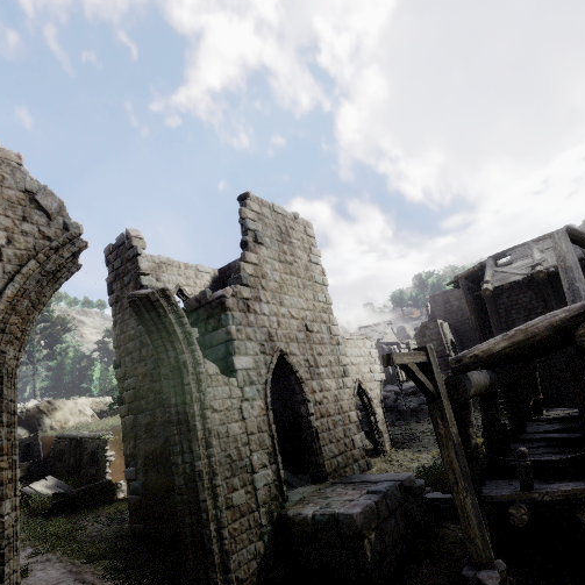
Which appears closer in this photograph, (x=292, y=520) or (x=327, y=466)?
(x=292, y=520)

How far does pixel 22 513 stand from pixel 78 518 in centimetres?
310

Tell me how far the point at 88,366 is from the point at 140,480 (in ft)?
160

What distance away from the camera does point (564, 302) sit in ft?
64.5

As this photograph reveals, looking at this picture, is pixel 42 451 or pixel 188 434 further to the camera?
pixel 42 451

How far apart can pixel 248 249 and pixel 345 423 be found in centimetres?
687

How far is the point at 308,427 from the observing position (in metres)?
11.3

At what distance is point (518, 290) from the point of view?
20.9m

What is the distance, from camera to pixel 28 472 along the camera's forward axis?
2097cm

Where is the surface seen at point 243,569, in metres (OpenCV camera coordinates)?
(-1.07, 6.01, 7.63)

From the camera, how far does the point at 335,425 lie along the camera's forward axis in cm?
1230

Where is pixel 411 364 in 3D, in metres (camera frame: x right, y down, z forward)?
(1.94, 1.21, 6.19)

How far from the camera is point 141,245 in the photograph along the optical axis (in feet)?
44.2

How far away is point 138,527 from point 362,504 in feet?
24.9

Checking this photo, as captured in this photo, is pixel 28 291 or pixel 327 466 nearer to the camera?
pixel 28 291

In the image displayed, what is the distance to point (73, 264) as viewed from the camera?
7.23 metres

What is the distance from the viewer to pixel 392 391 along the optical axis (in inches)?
1062

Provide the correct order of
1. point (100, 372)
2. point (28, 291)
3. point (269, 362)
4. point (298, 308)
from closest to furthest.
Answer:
1. point (28, 291)
2. point (269, 362)
3. point (298, 308)
4. point (100, 372)

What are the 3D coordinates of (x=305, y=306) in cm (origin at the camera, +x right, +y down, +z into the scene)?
(43, 54, 1339)

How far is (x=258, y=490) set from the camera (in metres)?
8.70

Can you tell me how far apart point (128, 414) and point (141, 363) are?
6.14 feet

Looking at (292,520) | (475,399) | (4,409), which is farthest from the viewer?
(475,399)

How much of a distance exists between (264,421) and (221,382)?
1717 mm
